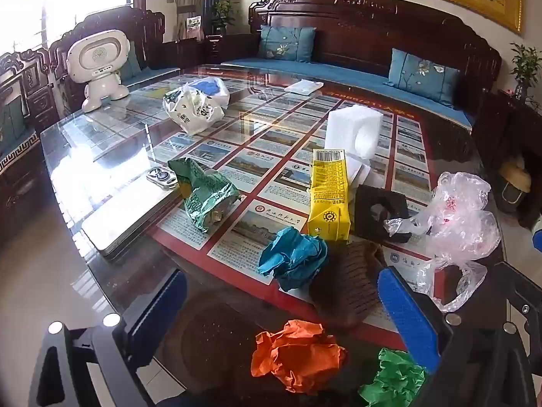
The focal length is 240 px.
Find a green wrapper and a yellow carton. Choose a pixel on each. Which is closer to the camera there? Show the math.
Green wrapper: at (205, 193), depth ~ 25.2 cm
Yellow carton: at (328, 197), depth ~ 21.9 cm
Compare the depths: 21.9 < 25.2
Answer: yellow carton
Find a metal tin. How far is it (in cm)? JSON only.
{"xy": [128, 220], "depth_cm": 23.7}
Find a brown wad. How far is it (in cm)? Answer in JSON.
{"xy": [347, 281], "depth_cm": 18.4}
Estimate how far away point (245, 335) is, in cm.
17.2
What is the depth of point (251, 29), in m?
1.76
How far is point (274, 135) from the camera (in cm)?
42.9
